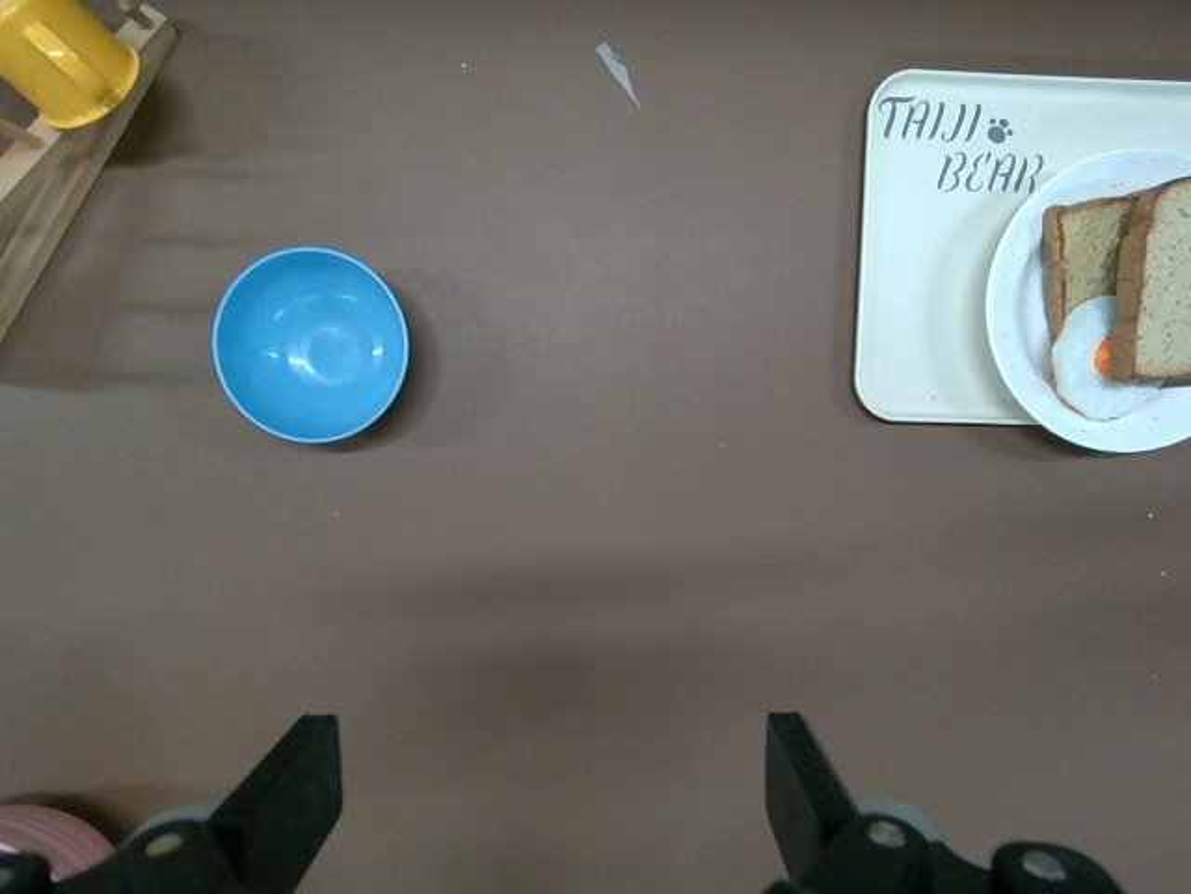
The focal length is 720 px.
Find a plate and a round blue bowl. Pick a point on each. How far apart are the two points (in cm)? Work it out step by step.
Plate: pixel (1015, 311), depth: about 56.1 cm
Round blue bowl: pixel (311, 336), depth: about 53.4 cm
Offset in the image plane: about 54.0 cm
Depth offset = 56.1 - 53.4 = 2.7 cm
Total distance = sqrt(offset in the image plane^2 + depth offset^2) = sqrt(54.0^2 + 2.7^2) = 54.1 cm
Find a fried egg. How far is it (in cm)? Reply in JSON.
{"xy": [1102, 399], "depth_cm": 54.6}
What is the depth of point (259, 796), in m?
0.117
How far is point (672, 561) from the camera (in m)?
0.568
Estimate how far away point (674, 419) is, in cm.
56.0
